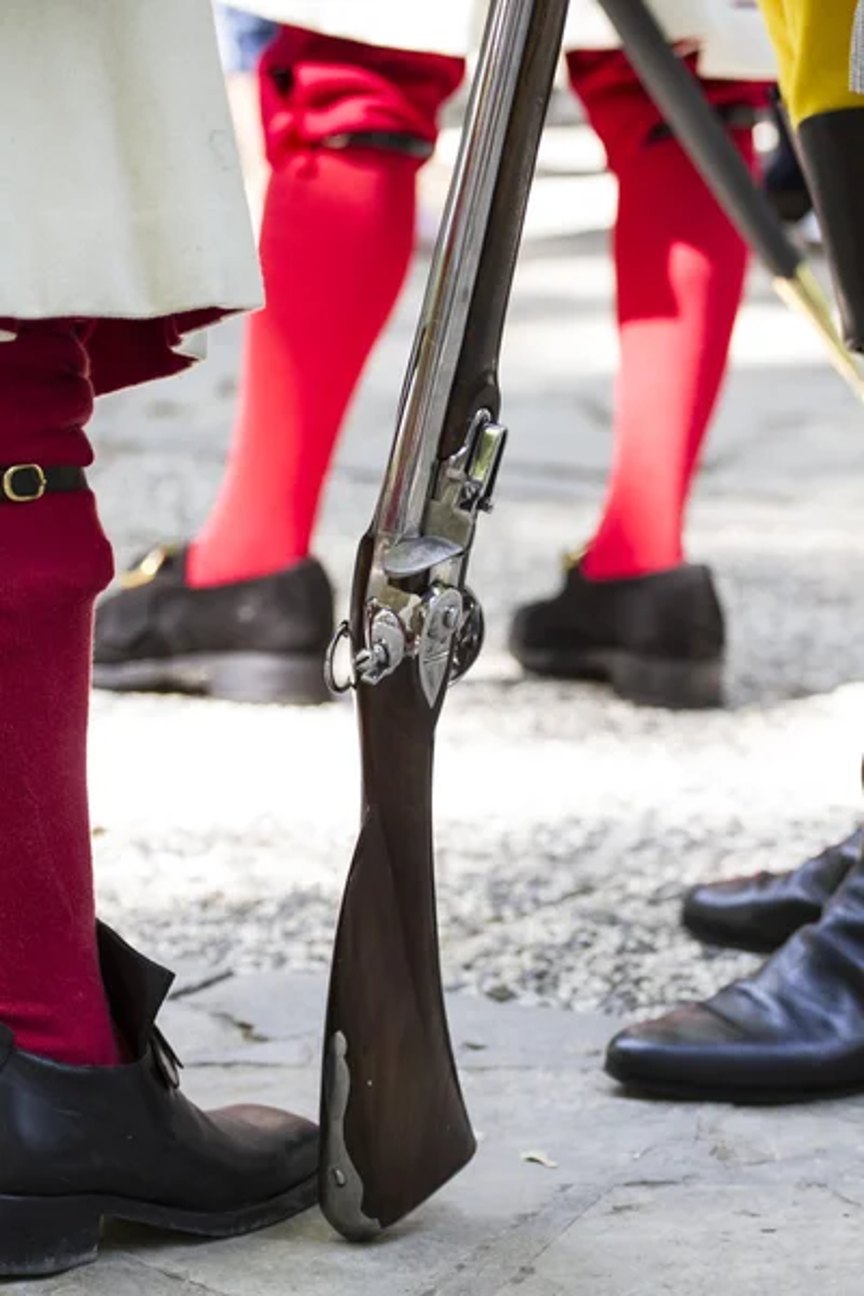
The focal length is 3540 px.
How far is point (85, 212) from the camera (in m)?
1.859
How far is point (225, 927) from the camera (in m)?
2.414
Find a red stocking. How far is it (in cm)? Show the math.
Location: (318, 284)
Endpoints: (249, 577), (370, 46)
Apparent span = √((370 − 249)² + (577 − 46)²) = 545 px
Physical span ≈ 44.0 cm
Distance = focal length × physical span / apparent span = 3540 × 44.0 / 545 = 285.8 cm
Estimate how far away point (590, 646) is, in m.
3.008
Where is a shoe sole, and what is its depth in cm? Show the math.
Location: (223, 677)
Endpoints: (93, 675), (325, 683)
Apparent span = √((325 − 93)² + (683 − 675)²) = 232 px
Physical span ≈ 19.1 cm
Distance = focal length × physical span / apparent span = 3540 × 19.1 / 232 = 291.4 cm
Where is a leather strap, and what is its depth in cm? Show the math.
Location: (381, 143)
Endpoints: (322, 139), (433, 145)
Apparent span = √((433 − 322)² + (145 − 139)²) = 111 px
Physical span ≈ 8.8 cm
Distance = focal length × physical span / apparent span = 3540 × 8.8 / 111 = 280.6 cm
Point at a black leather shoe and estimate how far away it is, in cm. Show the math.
Location: (217, 633)
Endpoints: (96, 631), (331, 636)
Apparent span = √((331 − 96)² + (636 − 631)²) = 235 px
Physical span ≈ 19.5 cm
Distance = focal length × physical span / apparent span = 3540 × 19.5 / 235 = 293.7 cm
